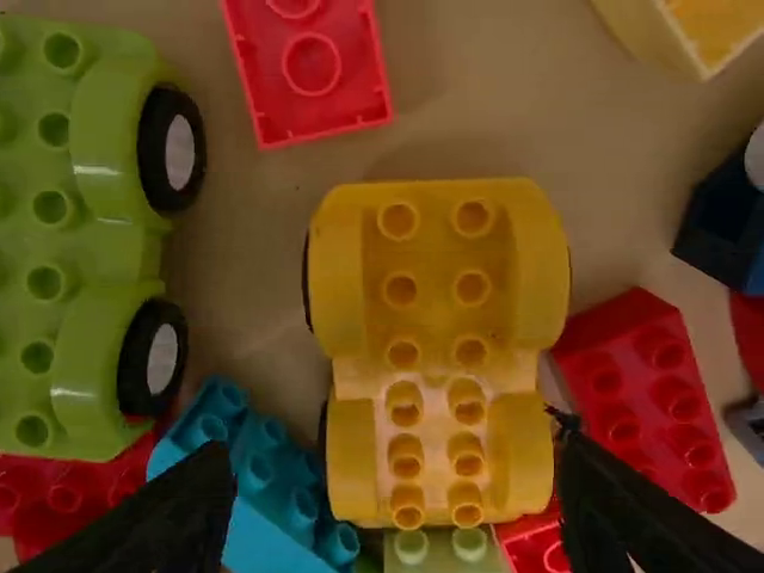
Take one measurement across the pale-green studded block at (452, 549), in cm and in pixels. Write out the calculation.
Real size ~ 3.4 cm
Edge pixels: (382, 549), (503, 549)
Size in pixels = 503 - 382 = 121 px
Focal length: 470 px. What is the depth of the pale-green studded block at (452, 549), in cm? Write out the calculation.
Distance from the camera = focal length * real size / size in pixels = 470 * 3.4 / 121 = 13.2 cm
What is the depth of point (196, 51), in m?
0.115
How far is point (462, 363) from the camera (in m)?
0.111
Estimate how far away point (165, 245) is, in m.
0.129
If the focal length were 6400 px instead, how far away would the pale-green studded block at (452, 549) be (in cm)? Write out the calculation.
Distance from the camera = focal length * real size / size in pixels = 6400 * 3.4 / 121 = 179.8 cm
